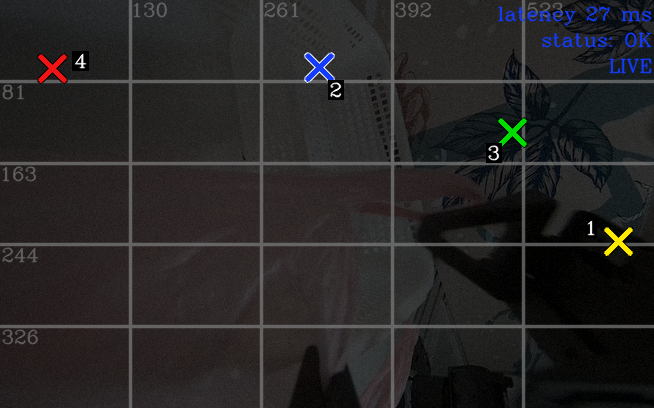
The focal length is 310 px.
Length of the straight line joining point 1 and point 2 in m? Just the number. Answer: 0.400
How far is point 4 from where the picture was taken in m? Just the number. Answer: 0.199
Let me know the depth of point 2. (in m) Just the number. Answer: 0.458
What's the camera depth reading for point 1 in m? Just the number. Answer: 0.158
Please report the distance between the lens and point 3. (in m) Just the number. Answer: 0.613
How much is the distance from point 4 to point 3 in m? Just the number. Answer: 0.691
